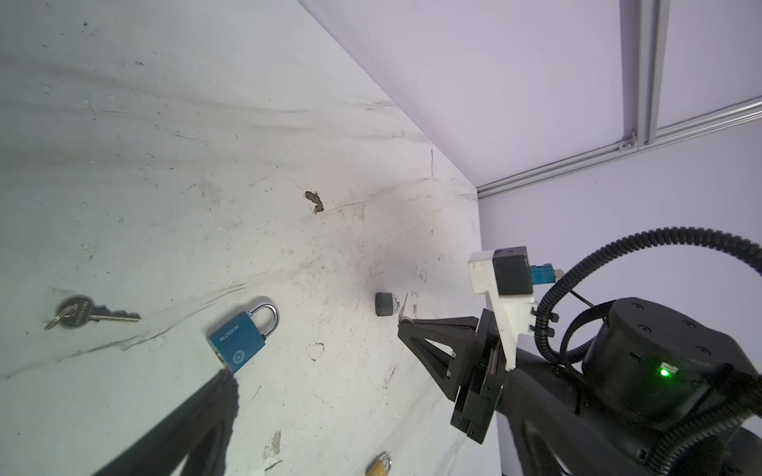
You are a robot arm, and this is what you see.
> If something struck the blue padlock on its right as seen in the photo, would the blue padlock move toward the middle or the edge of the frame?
The edge.
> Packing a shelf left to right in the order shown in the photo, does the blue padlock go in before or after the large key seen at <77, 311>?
After.
